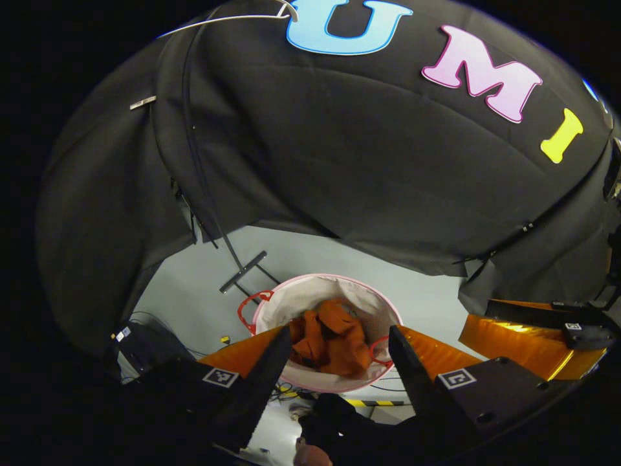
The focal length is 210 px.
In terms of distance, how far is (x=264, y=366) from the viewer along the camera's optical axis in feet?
0.333

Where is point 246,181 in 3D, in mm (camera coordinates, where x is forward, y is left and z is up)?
(903, 303, 267)

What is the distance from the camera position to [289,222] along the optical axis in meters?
1.216

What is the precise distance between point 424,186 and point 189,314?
124.2cm

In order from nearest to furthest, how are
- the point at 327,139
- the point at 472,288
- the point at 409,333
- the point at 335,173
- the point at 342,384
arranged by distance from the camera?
1. the point at 409,333
2. the point at 342,384
3. the point at 327,139
4. the point at 335,173
5. the point at 472,288

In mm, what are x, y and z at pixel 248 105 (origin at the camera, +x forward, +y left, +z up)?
(537, 222, 470)

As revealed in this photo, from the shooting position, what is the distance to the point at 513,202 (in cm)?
52.3

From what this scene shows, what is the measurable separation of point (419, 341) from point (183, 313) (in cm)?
111.2

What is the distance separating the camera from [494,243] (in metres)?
0.760

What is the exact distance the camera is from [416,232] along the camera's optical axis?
873mm

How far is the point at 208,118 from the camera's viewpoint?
0.599 meters

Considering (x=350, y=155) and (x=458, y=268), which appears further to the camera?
(x=458, y=268)

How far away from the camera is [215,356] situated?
0.105 m

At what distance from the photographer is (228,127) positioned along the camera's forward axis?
639 millimetres

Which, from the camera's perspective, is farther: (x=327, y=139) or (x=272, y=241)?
(x=272, y=241)

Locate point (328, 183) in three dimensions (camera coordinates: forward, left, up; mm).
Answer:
(776, -65, 217)

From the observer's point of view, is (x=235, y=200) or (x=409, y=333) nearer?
(x=409, y=333)

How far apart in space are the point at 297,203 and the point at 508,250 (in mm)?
1154

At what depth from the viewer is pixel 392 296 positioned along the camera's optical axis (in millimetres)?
979

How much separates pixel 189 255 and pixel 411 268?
130.6 centimetres

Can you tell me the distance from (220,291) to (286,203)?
59.6cm

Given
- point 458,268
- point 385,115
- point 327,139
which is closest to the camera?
point 385,115

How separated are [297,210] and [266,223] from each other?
0.309 meters
